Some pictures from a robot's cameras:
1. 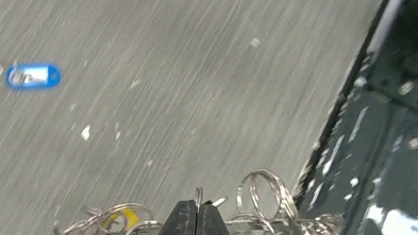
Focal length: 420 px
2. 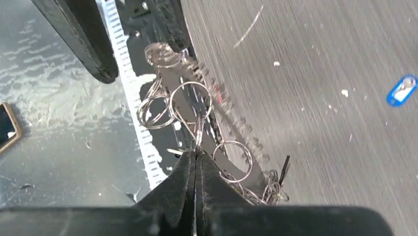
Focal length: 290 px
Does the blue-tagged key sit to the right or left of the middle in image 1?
left
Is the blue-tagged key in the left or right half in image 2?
right
